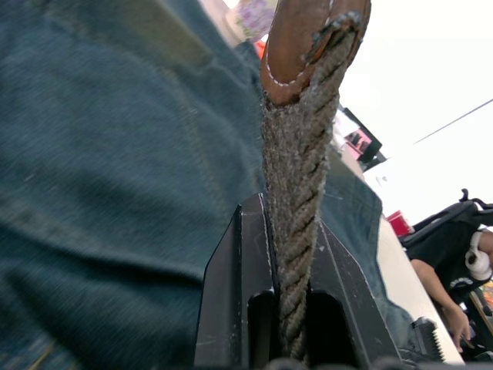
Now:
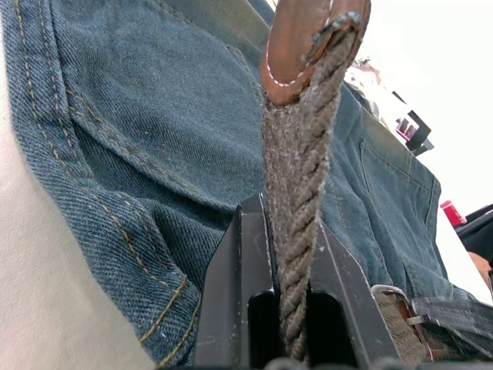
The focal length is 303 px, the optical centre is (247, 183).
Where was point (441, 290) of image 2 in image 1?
hidden
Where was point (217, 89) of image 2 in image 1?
[137, 117]
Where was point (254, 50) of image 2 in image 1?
[190, 72]
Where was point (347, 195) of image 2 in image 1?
hidden
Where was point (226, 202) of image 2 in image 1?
[125, 250]
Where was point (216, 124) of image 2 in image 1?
[128, 158]
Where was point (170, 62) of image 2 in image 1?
[79, 90]
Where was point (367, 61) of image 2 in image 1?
hidden
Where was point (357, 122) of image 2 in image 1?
hidden
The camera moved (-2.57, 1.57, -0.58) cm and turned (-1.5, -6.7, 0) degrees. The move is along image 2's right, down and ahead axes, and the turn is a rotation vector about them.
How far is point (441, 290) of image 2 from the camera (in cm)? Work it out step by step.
In image 1: hidden, so can't triangulate
Depth ≈ 27.9 cm
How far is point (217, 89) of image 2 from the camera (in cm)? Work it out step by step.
In image 1: (137, 117)
Lens distortion: small
Corrected for the turn = (137, 117) rotated by (1.5, 6.7, 0) degrees = (175, 111)
Disparity in x = 175 - 217 = -42 px
Pixels from centre = 175 - 247 = -72 px
Depth = (focal length * move right - pixels from centre * move ahead) / disparity = (303 * (-2.57) - (-72) * (-0.58)) / (-42) = (-778.71 - 41.76) / (-42) = -820.47 / (-42) = 19.5 cm
